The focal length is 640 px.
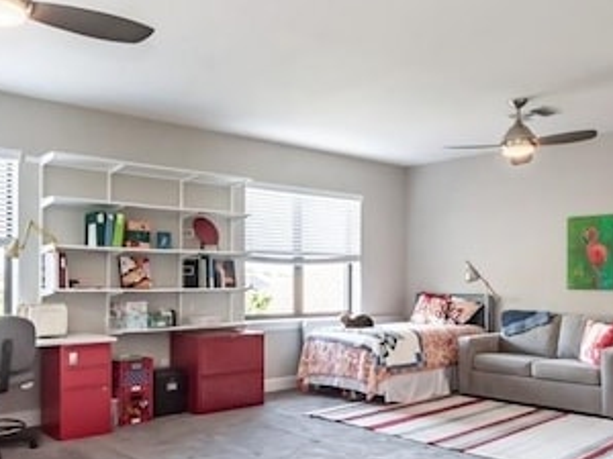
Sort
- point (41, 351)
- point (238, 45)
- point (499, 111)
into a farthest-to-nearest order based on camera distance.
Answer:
point (499, 111) → point (41, 351) → point (238, 45)

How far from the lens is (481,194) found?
7.55m

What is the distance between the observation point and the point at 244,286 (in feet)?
20.0

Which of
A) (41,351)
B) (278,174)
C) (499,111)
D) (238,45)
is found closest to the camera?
(238,45)

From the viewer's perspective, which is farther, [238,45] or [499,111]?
[499,111]

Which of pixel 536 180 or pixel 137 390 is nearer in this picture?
pixel 137 390

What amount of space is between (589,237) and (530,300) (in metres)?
0.90

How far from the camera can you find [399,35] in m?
3.88

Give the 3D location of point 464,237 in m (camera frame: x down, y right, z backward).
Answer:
(0.11, 1.81, -7.66)

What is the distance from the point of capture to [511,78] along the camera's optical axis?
476cm

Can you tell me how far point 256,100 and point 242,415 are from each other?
262 centimetres

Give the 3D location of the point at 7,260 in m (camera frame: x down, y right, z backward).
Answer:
(0.24, -2.35, -4.82)

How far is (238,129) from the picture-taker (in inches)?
241

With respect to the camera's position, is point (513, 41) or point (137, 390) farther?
point (137, 390)

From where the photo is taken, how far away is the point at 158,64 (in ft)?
13.9

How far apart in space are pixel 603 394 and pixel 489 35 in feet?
10.7

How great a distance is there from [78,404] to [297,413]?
6.20 ft

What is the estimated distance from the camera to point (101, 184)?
5346mm

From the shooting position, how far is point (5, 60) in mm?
4084

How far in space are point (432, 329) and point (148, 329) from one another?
287cm

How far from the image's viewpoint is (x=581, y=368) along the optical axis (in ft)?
18.6

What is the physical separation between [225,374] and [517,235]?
143 inches

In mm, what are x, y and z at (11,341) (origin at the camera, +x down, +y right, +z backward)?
(750, -1974, -4080)
